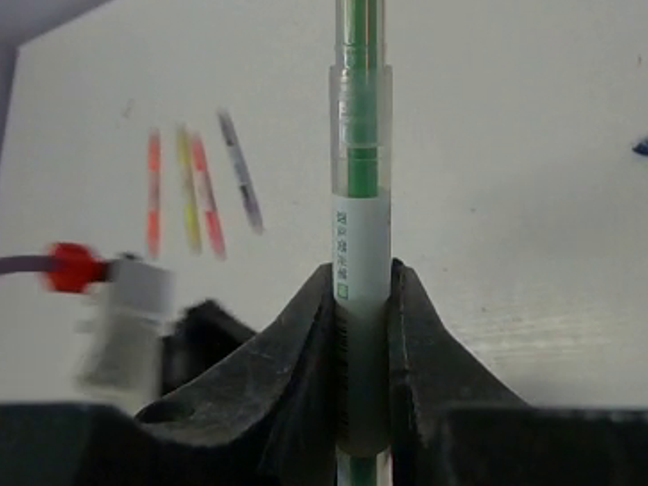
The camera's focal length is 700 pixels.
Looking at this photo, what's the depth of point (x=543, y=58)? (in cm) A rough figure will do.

53

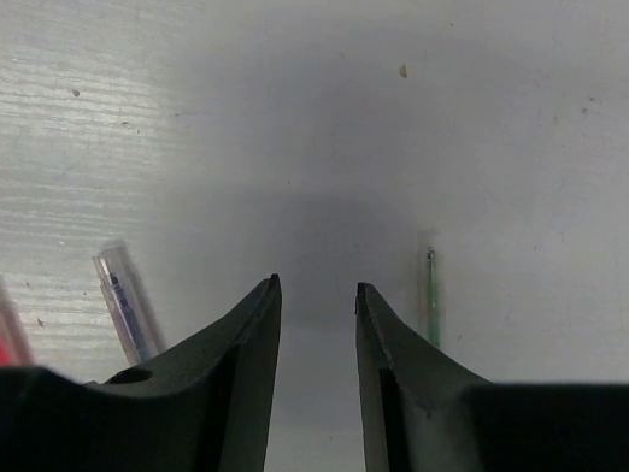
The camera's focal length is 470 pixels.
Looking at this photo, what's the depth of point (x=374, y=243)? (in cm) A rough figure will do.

18

